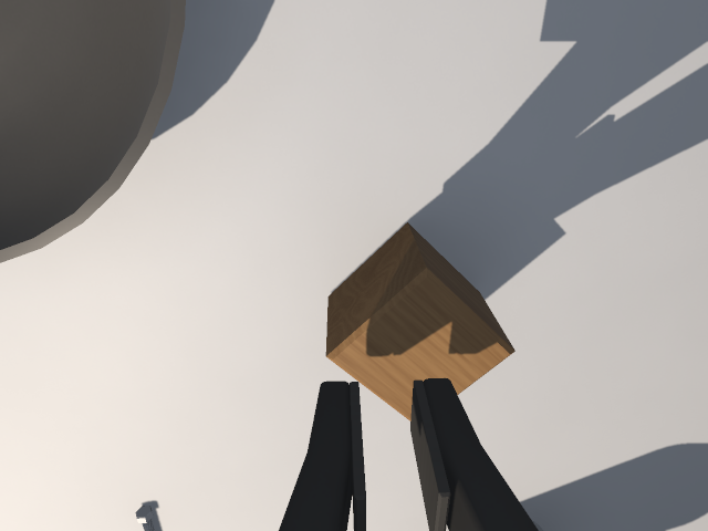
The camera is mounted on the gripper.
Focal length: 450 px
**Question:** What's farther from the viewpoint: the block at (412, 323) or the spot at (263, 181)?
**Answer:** spot at (263, 181)

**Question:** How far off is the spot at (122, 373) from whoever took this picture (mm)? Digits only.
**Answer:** 172

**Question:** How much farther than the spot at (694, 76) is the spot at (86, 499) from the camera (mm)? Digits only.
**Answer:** 65

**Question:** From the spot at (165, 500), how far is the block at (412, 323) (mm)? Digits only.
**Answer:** 155

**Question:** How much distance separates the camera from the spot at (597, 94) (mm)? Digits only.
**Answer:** 136

